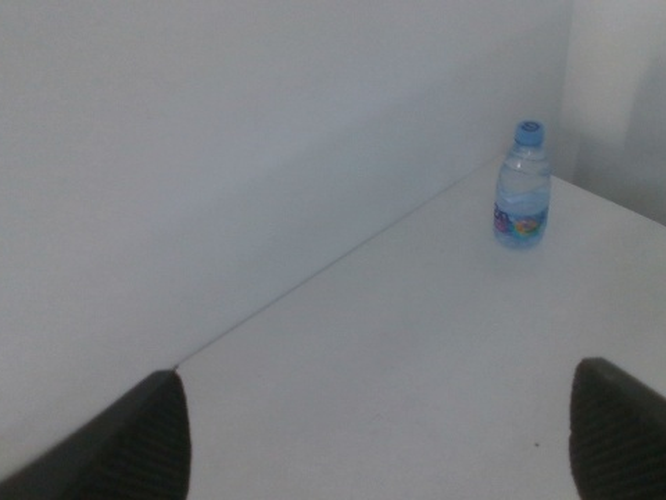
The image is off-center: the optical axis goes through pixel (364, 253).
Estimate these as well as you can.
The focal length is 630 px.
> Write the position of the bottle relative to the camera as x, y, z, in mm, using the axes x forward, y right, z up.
738, 185, 83
